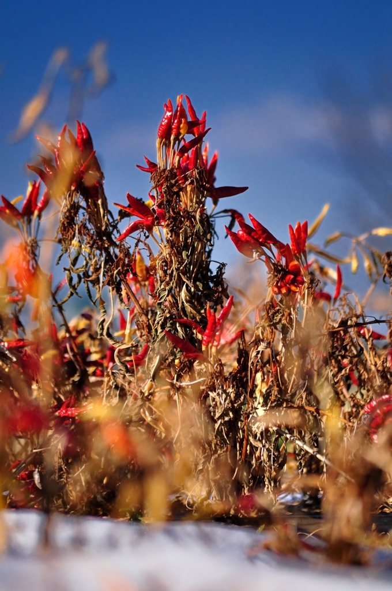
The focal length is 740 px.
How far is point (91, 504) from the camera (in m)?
0.88
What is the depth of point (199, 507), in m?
0.85
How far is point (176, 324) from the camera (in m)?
0.83
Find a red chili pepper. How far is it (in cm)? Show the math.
Position in the image: (222, 321)
Endpoints: (214, 346), (230, 295)
Size in the image = √((230 - 214)² + (346 - 295)²) = 53 px
True size ≈ 6.0 cm
Distance from the camera = focal length × true size / size in the image = 740 × 6.0 / 53 = 83.8 cm
